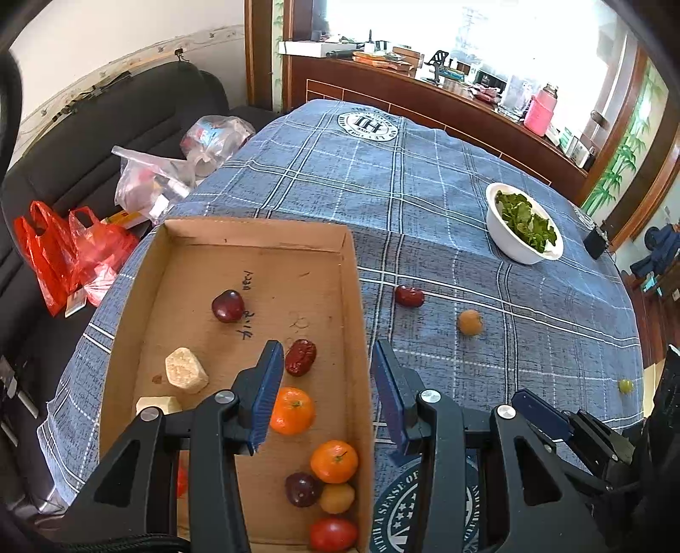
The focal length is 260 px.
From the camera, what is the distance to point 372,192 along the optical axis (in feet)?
1.150

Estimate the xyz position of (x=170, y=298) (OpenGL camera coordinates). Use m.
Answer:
(-0.156, -0.020, -0.227)

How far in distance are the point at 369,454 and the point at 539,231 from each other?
1.139ft

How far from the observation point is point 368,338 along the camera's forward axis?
23.3 cm

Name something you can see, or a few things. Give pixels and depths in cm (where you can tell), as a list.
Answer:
- tomato [332, 534]
- cardboard tray [255, 232]: 25.9 cm
- red date [301, 357]: 19.7 cm
- dark plum [228, 305]: 21.0 cm
- small orange fruit [470, 322]: 22.9 cm
- wooden counter [425, 98]: 61.3 cm

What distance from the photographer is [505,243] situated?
0.292 meters

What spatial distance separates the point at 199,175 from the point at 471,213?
2.476 feet

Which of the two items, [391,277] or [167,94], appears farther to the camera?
[167,94]

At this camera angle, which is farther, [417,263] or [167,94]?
[167,94]

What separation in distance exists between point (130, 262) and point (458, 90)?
0.924m

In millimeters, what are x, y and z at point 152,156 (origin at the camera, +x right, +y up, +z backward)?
(-497, 348, -565)

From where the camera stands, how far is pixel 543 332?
0.804ft

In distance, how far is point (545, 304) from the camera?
0.270 metres

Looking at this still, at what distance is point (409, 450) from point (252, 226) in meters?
0.237

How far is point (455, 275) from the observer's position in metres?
0.281

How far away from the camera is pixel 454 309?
10.13 inches

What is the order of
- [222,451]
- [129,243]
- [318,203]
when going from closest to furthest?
[222,451] < [318,203] < [129,243]

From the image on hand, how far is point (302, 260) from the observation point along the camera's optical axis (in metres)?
0.270
